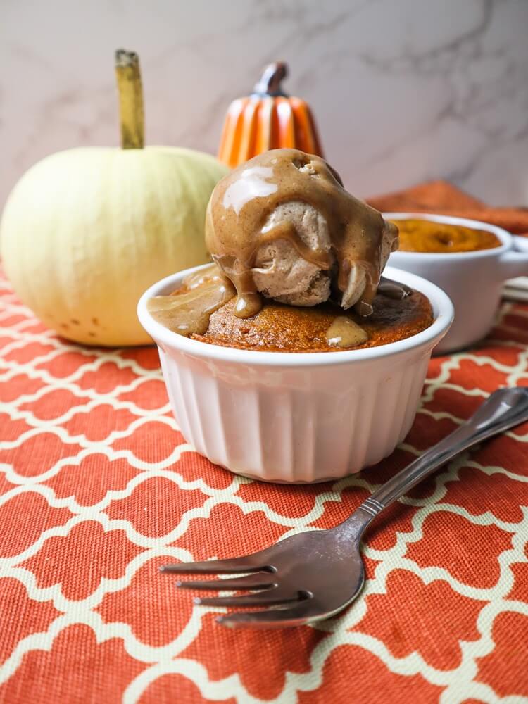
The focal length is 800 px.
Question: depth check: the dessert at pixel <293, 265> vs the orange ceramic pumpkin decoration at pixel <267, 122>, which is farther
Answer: The more distant is the orange ceramic pumpkin decoration.

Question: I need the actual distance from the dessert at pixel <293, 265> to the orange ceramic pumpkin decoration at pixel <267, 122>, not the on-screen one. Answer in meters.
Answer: Best guess: 0.235 m.

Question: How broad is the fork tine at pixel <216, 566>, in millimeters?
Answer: Probably around 3 mm.

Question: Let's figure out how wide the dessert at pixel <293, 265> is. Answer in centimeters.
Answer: It's about 8.2 cm across.

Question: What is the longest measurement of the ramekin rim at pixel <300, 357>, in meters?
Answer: It's 0.089 m long.

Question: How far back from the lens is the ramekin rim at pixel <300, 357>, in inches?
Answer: Close to 8.9 in.

